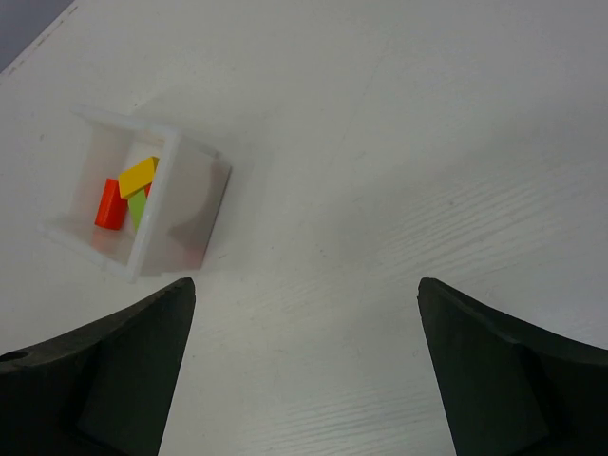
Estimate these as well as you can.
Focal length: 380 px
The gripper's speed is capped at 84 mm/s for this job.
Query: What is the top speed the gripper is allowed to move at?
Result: The gripper may move at up to 84 mm/s.
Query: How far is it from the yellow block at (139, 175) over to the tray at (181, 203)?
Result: Best guess: 8.3 cm.
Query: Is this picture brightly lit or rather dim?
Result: It is rather dim, with soft shadows and muted greyish tones.
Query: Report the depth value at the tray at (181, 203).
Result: 29.5 cm.
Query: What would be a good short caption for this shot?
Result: Colourful blocks in a white box
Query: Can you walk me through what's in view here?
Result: A white open-topped box sits on a plain pale surface, with a few red, yellow and green blocks inside it. Two dark gripper fingers reach in from the bottom corners, and the rest of the surface is mostly empty.
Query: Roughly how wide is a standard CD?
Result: About 12 cm across
